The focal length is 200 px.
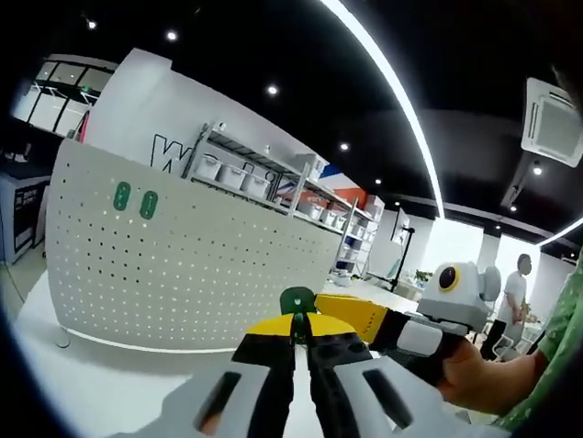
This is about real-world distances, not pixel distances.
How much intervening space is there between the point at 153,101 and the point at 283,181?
2492 mm

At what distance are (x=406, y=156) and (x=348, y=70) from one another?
6.813 ft

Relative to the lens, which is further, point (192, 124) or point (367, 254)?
point (367, 254)

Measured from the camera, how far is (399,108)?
2.007 m

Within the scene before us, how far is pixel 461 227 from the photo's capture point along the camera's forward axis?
12.770 ft

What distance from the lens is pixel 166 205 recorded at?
26.8 cm

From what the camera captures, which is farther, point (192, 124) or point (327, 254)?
point (192, 124)

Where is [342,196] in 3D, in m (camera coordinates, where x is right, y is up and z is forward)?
(1.221, 0.549, 4.494)

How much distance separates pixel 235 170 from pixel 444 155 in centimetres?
327.3

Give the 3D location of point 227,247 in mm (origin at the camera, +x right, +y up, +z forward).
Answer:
(-122, -54, 353)

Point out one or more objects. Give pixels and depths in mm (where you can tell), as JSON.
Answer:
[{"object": "curved white perforated mounting panel", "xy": [196, 264], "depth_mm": 320}, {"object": "white table", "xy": [99, 384]}]

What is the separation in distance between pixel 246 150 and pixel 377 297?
2243 millimetres

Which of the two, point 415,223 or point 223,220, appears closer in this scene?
point 223,220

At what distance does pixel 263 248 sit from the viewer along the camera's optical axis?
0.405m

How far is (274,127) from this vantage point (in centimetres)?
302.9

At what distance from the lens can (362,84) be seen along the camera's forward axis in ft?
6.222

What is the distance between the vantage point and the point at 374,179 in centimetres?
468.0

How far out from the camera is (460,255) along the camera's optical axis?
3.631 meters
